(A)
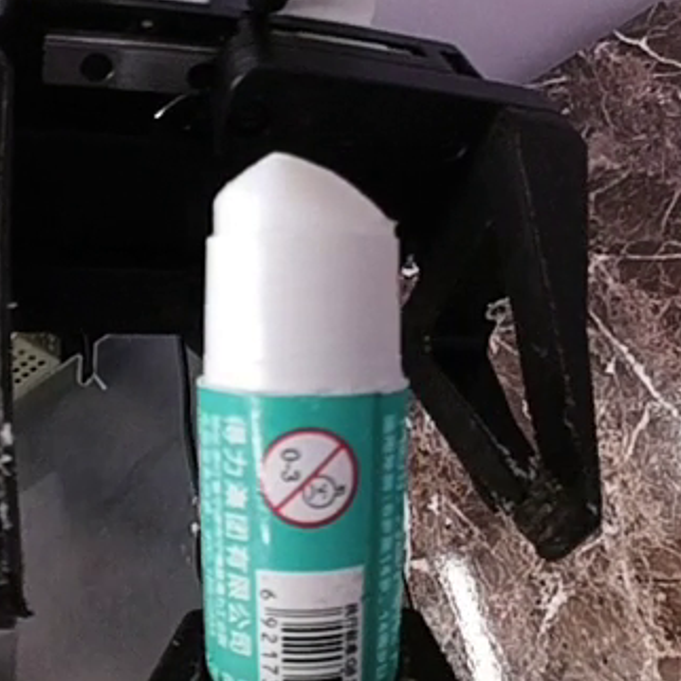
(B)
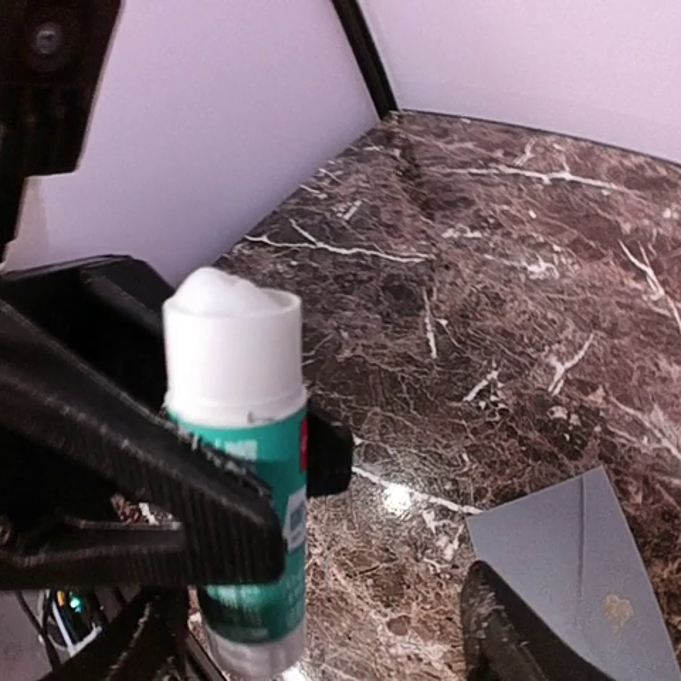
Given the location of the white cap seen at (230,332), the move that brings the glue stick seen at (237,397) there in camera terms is 0.1 cm left, 0.9 cm up and 0.2 cm back.
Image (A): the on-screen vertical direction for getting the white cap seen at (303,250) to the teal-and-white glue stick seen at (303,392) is down
